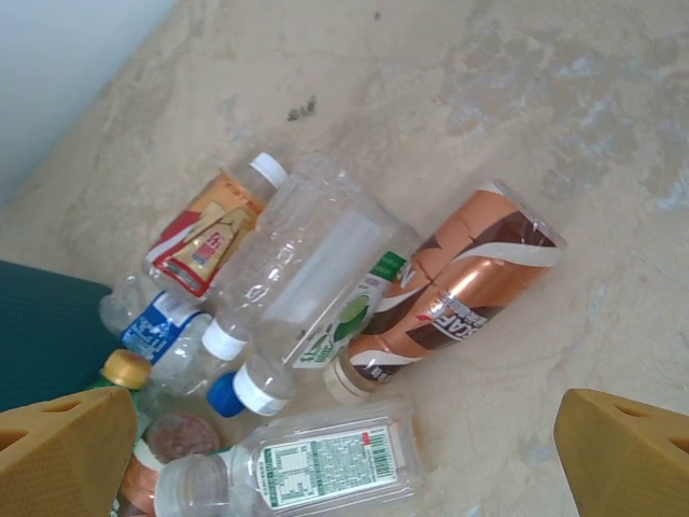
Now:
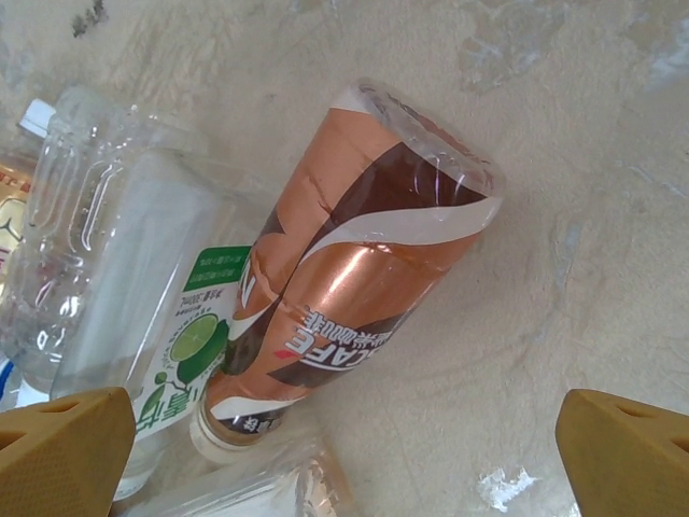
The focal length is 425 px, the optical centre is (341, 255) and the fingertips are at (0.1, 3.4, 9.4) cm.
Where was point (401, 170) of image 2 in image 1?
[516, 224]
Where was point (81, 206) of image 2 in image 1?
[308, 217]
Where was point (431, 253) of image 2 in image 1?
[523, 271]
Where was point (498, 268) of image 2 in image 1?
[551, 303]
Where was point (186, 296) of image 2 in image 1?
[368, 277]
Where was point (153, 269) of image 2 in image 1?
[351, 258]
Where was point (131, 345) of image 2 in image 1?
[323, 301]
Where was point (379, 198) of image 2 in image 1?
[502, 236]
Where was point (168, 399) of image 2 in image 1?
[323, 347]
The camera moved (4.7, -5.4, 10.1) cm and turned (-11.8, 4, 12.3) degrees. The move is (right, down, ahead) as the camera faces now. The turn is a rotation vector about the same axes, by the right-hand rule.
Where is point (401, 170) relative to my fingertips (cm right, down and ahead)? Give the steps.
Match in image 1: (516, 224)
Lens distortion: small
With the camera's turn undone = (516, 224) rotated by (11.8, -4, -12.3) degrees = (469, 101)
Parallax in y = 101 - 170 = -69 px
Pixels from centre = 101 - 255 = -154 px
Depth = (focal length * move down - pixels from centre * move ahead) / parallax = (425 * (-5.4) - (-154) * 10.1) / (-69) = (-2295 - (-1555.4)) / (-69) = -739.6 / (-69) = 10.7 cm
Right of the camera = (x - centre x) * depth / focal length = (401 - 341) * 10.7 / 425 = 1.5 cm
Down from the camera = (y - centre y) * depth / focal length = (170 - 255) * 10.7 / 425 = -2.1 cm
Offset = (right, down, depth) - fingertips = (1.5, -2.1, 10.7) - (0.1, 3.4, 9.4) = (1.4, -5.5, 1.3) cm
Would the fingertips close on that exact spot? no
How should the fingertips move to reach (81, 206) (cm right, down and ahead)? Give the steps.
Match in image 1: (308, 217)
Lens distortion: small
With the camera's turn undone = (308, 217) rotated by (11.8, -4, -12.3) degrees = (259, 137)
Parallax in x = 259 - 81 = 178 px
Pixels from centre = 259 - 341 = -82 px
Depth = (focal length * move right - pixels from centre * move ahead) / parallax = (425 * 4.7 - (-82) * 10.1) / 178 = (1997.5 - (-828.2)) / 178 = 2825.7 / 178 = 15.9 cm
Right of the camera = (x - centre x) * depth / focal length = (81 - 341) * 15.9 / 425 = -9.7 cm
Down from the camera = (y - centre y) * depth / focal length = (206 - 255) * 15.9 / 425 = -1.8 cm
Offset = (right, down, depth) - fingertips = (-9.7, -1.8, 15.9) - (0.1, 3.4, 9.4) = (-9.8, -5.2, 6.5) cm
Would the fingertips close on that exact spot? no
